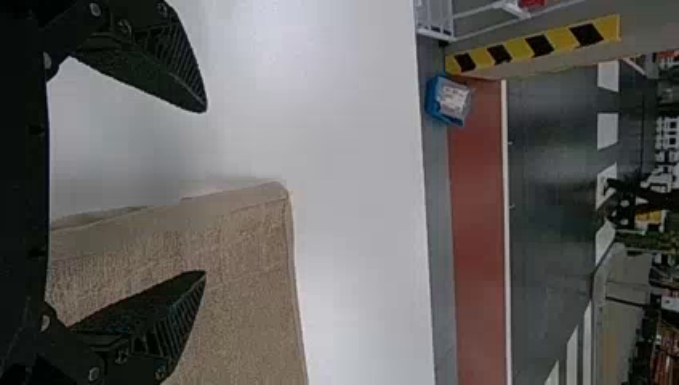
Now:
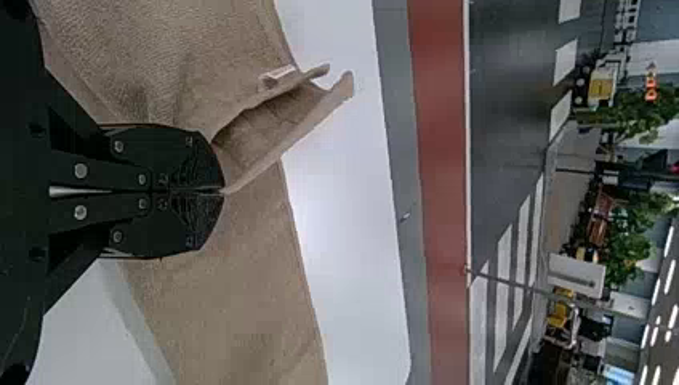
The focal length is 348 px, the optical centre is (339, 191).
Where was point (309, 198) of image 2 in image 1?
out of view
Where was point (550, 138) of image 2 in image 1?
[596, 261]
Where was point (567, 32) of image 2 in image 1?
[606, 158]
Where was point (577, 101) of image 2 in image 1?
[622, 223]
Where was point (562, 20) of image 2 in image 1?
[601, 147]
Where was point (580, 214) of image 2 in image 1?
[638, 344]
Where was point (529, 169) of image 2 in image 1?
[575, 295]
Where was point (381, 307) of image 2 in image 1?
out of view
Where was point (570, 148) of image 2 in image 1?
[620, 275]
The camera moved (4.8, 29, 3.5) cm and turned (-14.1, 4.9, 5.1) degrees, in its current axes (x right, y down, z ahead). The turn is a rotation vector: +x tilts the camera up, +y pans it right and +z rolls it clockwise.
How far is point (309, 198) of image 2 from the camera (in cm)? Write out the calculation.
Match in image 1: out of view, so can't triangulate
Depth ~ 42.3 cm
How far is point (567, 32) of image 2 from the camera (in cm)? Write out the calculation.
Match in image 1: (606, 158)
Lens distortion: small
Without the rotation = (606, 158) rotated by (14.1, -4.9, -5.1) degrees = (568, 50)
Parallax in y = 50 - 32 = 18 px
Pixels from centre = 50 - 191 = -141 px
Depth = (focal length * move down - pixels from centre * move ahead) / parallax = (348 * 29 - (-141) * 3.5) / 18 = (10092 - (-493.5)) / 18 = 10585.5 / 18 = 588.1 cm
